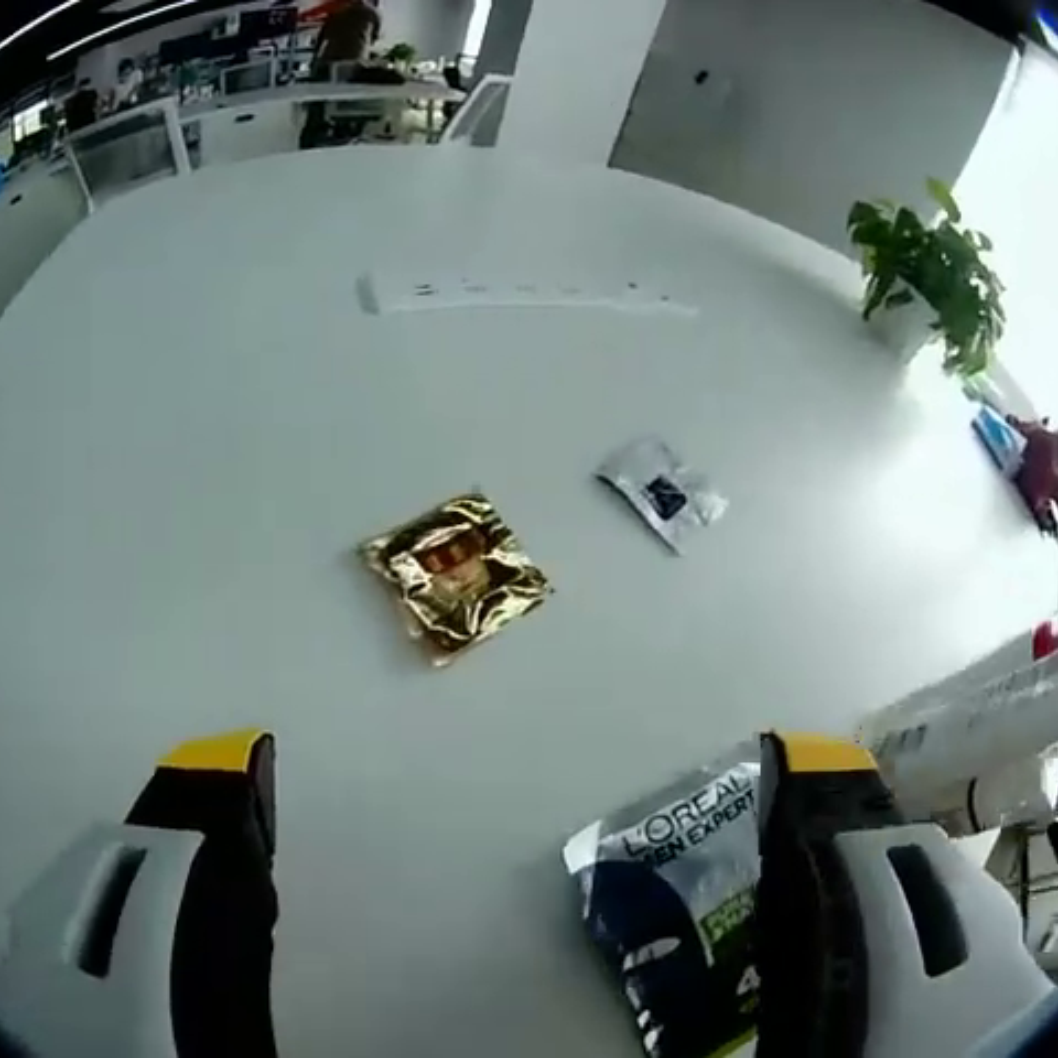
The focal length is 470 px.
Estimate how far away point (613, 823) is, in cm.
15.1
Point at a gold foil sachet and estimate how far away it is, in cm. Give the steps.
Position in the image: (455, 567)
Edges: (422, 516), (496, 632)
Size in the image = √((496 − 422)² + (632 − 516)²) = 138 px
Real size ≈ 6.1 cm
Distance = focal length × real size ÷ size in the image = 470 × 6.1 ÷ 138 = 20.8 cm
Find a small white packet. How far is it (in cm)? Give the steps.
Position in the image: (671, 494)
Edges: (623, 447), (702, 527)
Size in the image = √((702 − 623)² + (527 − 447)²) = 112 px
Real size ≈ 6.3 cm
Distance = focal length × real size ÷ size in the image = 470 × 6.3 ÷ 112 = 26.4 cm
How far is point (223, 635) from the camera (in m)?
0.159
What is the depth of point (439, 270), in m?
0.336
